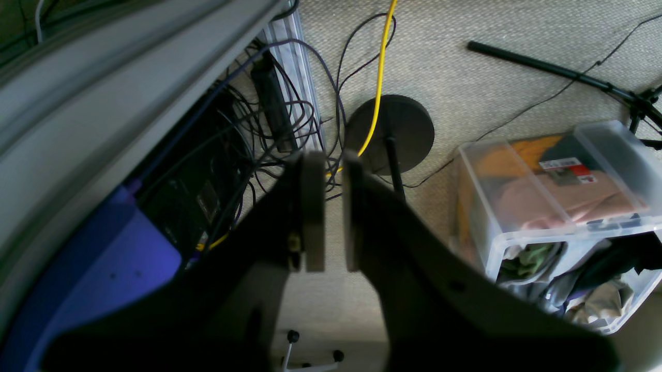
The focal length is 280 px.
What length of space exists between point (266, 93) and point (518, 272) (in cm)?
67.7

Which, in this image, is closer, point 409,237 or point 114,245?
point 409,237

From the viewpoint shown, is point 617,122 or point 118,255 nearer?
point 118,255

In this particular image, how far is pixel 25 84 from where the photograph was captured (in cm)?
10.6

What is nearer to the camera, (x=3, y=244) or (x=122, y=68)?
(x=3, y=244)

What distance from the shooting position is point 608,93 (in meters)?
0.626

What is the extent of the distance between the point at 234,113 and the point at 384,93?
35.5 cm

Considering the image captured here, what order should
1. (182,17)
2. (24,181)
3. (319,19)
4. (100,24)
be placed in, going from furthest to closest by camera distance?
(319,19)
(182,17)
(100,24)
(24,181)

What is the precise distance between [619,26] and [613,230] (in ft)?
1.323

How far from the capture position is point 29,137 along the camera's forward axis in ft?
0.345

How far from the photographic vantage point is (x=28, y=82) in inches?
4.25

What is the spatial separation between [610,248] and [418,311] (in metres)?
0.751

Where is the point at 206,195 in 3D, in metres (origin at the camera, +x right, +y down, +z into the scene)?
(-0.257, 0.018, 0.579)

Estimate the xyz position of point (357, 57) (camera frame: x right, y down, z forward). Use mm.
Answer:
(55, -280, 612)

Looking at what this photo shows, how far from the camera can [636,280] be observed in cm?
55.9

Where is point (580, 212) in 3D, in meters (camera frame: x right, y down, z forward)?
(0.471, 0.049, 0.533)

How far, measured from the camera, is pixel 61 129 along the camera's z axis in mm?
117

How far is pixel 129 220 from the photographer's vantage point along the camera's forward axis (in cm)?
12.4

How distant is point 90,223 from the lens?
0.402 feet

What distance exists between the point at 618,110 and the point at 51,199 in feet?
3.173

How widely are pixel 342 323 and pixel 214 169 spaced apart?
116.1 centimetres

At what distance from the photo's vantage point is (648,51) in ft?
1.869

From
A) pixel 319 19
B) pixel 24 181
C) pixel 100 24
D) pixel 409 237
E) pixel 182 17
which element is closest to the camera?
pixel 409 237
